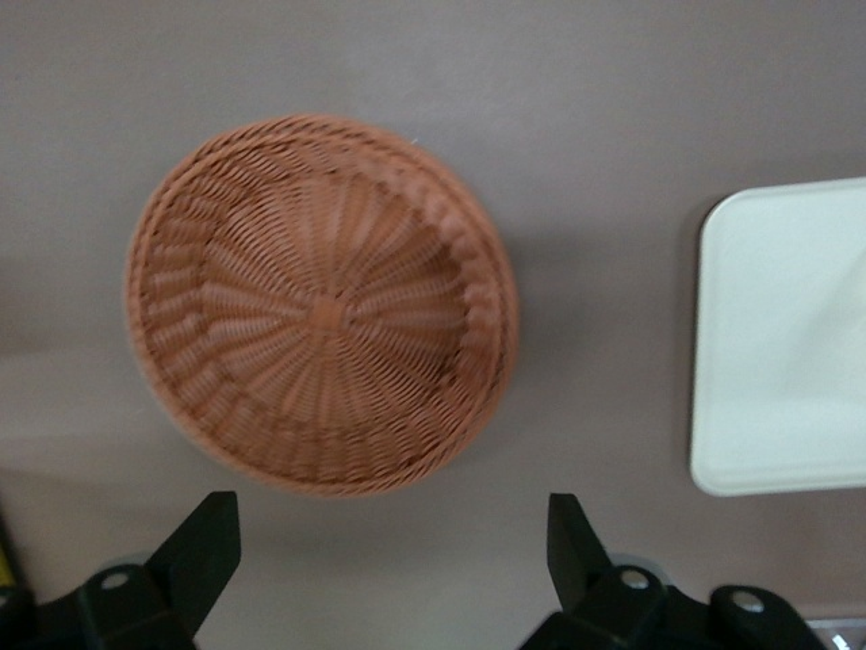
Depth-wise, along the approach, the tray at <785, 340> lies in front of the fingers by 27 cm.
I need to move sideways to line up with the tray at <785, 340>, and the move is 30 cm to the right.
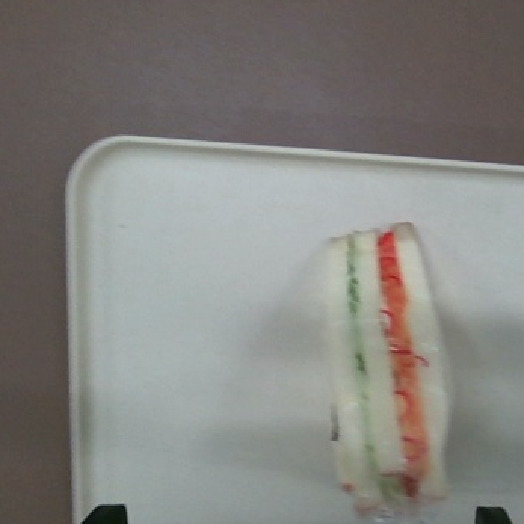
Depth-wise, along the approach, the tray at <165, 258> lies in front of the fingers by 18 cm.
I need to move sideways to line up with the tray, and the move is 9 cm to the left.
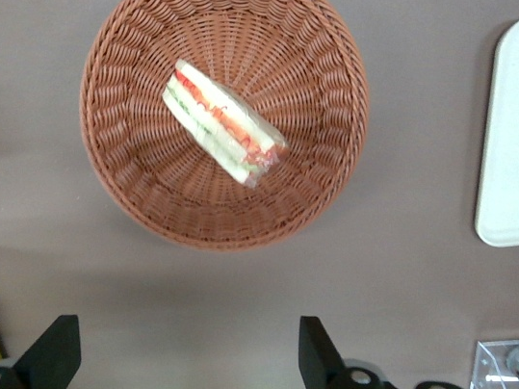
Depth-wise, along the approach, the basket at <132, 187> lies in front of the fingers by 27 cm.
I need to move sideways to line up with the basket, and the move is 9 cm to the left.
